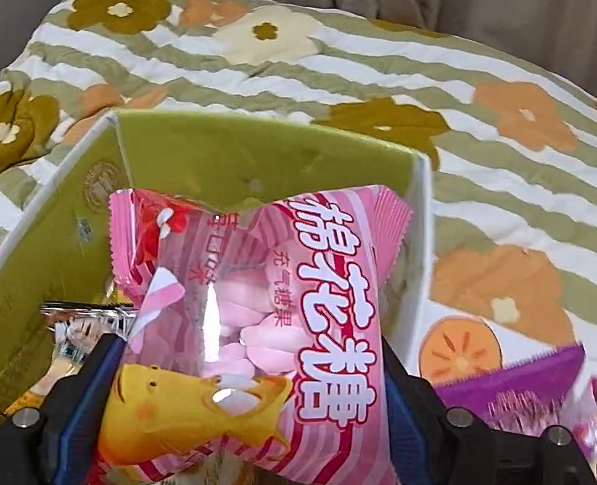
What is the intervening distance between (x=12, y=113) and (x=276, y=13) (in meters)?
0.708

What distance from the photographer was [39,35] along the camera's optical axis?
72.4 cm

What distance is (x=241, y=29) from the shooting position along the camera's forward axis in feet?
2.766

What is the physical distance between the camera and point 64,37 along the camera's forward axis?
0.729m

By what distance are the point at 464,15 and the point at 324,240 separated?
1.146 meters

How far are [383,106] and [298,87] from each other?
181 mm

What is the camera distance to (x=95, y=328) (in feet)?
0.587

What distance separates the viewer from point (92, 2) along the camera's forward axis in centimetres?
78.8

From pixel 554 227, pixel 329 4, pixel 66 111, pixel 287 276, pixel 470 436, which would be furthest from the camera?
pixel 329 4

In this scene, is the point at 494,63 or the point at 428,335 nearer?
the point at 428,335

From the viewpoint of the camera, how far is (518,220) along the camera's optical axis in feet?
1.849

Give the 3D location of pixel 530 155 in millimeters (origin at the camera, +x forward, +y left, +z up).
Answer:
(649, -476, 171)

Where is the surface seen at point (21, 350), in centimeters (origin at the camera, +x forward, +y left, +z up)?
(20.6, 19.1, -7.8)

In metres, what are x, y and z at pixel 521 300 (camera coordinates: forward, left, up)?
(0.491, -0.336, -0.083)

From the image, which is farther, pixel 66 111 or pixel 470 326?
pixel 66 111

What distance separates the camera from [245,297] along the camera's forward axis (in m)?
0.095

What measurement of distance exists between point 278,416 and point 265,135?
0.204 m

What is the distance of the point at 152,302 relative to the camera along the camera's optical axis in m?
0.092

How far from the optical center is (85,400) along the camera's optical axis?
72 mm

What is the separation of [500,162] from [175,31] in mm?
840

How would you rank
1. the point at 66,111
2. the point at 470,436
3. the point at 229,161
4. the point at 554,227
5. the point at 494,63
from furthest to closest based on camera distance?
the point at 494,63 → the point at 66,111 → the point at 554,227 → the point at 229,161 → the point at 470,436

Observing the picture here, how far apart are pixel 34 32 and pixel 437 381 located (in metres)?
1.261

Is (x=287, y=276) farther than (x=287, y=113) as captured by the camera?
No
